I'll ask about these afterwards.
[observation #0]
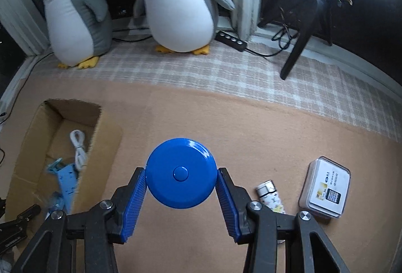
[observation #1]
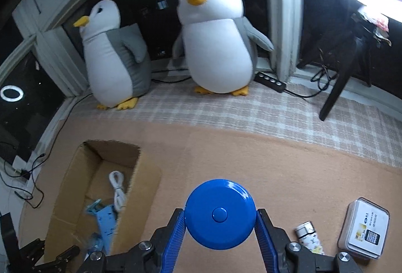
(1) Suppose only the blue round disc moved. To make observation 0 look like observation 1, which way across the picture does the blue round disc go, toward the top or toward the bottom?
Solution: Toward the bottom
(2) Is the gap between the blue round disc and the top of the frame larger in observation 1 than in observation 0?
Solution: Yes
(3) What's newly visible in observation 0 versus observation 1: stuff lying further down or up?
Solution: Down
